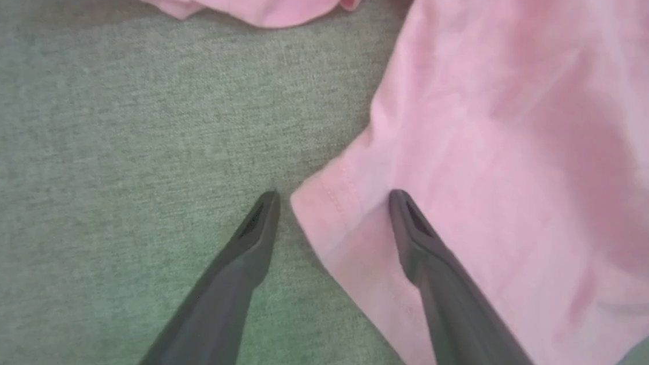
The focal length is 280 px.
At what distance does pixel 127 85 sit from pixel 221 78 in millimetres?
36

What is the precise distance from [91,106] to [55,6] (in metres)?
0.041

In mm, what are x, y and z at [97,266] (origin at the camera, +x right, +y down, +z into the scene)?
(-84, 31, 100)

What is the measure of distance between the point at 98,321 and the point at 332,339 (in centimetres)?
8.7

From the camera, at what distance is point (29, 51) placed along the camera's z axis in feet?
0.326

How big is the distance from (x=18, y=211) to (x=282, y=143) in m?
0.103

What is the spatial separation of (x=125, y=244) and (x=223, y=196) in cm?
4.0

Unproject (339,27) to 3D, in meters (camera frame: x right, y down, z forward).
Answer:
(0.005, -0.058, 0.103)

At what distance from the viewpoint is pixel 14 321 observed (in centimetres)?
9.8

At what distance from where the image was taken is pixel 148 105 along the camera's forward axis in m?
0.102

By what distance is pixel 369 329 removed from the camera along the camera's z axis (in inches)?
4.27

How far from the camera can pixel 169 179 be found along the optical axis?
10.3cm

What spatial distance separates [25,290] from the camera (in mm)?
98

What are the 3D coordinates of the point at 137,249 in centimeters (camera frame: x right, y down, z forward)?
(-6.9, 2.5, 10.1)

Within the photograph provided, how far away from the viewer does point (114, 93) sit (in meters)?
0.102

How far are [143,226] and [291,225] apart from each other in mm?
54

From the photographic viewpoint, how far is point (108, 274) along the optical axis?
101 mm

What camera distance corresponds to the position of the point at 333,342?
0.352ft
